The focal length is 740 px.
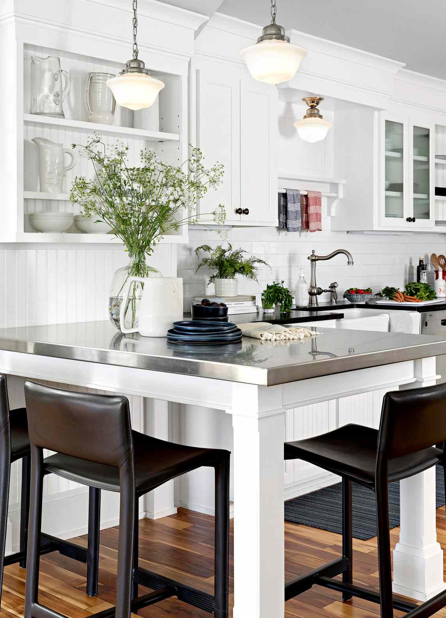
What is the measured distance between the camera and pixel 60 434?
7.05ft

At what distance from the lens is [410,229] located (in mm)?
5688

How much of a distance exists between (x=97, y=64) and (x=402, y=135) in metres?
2.86

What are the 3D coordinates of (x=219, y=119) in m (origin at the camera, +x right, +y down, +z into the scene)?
(-0.02, -1.07, 4.19)

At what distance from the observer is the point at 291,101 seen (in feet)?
16.7

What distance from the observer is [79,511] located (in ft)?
11.6

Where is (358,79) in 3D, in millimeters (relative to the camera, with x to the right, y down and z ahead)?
(929, -1571, 5053)

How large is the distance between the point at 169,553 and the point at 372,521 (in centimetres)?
107

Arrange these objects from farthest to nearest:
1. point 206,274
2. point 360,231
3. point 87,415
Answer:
point 360,231, point 206,274, point 87,415

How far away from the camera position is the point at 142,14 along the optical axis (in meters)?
3.47

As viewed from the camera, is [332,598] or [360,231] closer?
[332,598]

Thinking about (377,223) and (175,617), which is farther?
(377,223)

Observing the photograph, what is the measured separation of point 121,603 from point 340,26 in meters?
3.56

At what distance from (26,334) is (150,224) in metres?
0.65

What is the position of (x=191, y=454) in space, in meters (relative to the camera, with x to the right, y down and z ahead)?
(-0.10, 0.46, 2.35)

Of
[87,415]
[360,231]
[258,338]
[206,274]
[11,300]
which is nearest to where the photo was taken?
[87,415]

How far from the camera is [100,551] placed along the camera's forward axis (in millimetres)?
3307

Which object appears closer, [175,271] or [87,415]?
[87,415]

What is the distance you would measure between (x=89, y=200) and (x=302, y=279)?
216 cm

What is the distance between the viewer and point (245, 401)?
2089 millimetres

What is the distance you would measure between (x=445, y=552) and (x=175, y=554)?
118 centimetres

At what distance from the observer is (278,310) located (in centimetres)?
454

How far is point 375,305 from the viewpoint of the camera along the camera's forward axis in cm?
509
